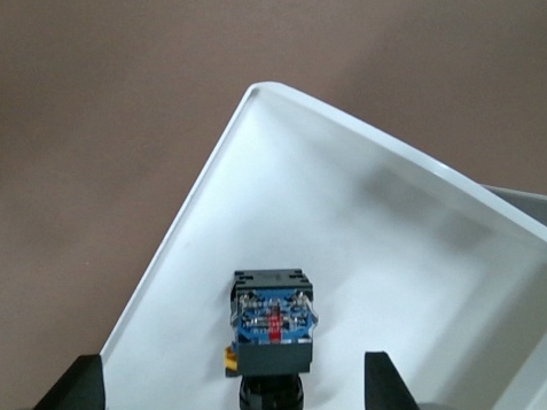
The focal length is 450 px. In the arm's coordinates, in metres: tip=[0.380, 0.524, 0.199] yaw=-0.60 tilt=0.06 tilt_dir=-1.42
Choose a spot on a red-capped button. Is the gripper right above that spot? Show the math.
Red-capped button: at (273, 353)
Where the gripper would land: (234, 337)
Gap right in the picture: about 0.016 m
Gap up in the picture: about -0.007 m
Picture right, in the arm's axes = (cos(yaw), sin(yaw)) = (cos(-0.60), sin(-0.60)) = (0.825, -0.565)
Picture up, in the arm's axes = (-sin(yaw), cos(yaw)) = (0.565, 0.825)
Move = gap right * picture right + gap up * picture up = 0.016 * (0.825, -0.565) + (-0.007) * (0.565, 0.825) = (0.009, -0.015) m
Target = tip + move = (0.380, 0.524) + (0.009, -0.015) = (0.389, 0.509) m
Distance to move = sqrt(0.009^2 + (-0.015)^2) = 0.017 m
Lined up (within 0.02 m)? 0.017 < 0.02, so yes
